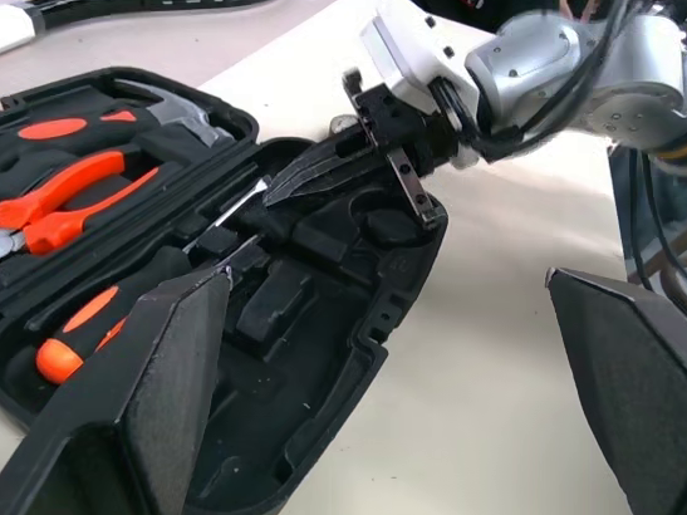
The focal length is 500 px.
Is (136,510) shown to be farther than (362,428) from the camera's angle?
No

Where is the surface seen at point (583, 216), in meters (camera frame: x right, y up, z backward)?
(0.196, 0.033, -0.399)

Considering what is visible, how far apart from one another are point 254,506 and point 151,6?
50.6cm

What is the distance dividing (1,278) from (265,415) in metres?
0.13

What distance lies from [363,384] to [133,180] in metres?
0.18

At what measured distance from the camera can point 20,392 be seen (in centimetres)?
19.5

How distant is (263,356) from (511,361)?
0.14 meters

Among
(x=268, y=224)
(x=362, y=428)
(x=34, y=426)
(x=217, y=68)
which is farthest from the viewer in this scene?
(x=217, y=68)

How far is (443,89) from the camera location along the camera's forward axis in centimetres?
24.0

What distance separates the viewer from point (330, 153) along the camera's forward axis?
29.6 cm

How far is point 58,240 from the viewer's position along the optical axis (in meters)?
0.24

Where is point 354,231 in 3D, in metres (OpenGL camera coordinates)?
(0.007, 0.015, -0.289)

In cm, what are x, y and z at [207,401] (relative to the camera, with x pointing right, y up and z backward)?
(-2.4, -2.6, -8.8)

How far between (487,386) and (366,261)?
3.64 inches

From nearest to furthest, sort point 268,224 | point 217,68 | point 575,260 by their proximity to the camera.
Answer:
point 268,224 → point 575,260 → point 217,68

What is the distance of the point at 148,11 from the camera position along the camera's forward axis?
51.1 cm

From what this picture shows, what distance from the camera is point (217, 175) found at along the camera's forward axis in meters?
0.29

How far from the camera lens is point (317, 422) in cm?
19.8

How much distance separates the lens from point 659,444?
69 millimetres

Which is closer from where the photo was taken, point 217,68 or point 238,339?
point 238,339

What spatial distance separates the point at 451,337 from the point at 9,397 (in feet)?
0.68

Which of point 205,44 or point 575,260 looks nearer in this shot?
point 575,260

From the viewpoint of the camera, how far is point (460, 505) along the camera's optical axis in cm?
20.5
